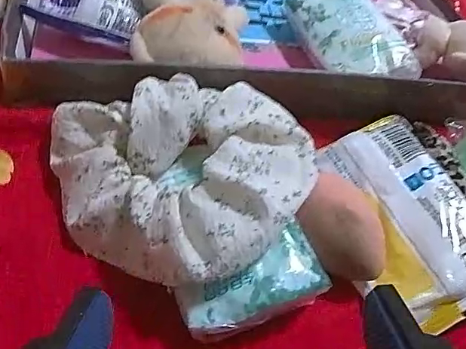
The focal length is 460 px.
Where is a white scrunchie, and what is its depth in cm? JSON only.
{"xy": [109, 153], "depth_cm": 17.0}
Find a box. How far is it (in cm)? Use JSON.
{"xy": [50, 68], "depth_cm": 18.4}
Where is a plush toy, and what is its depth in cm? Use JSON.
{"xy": [193, 27], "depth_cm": 20.7}
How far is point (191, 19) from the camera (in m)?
0.208
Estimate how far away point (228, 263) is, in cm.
14.6
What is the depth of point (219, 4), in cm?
22.0
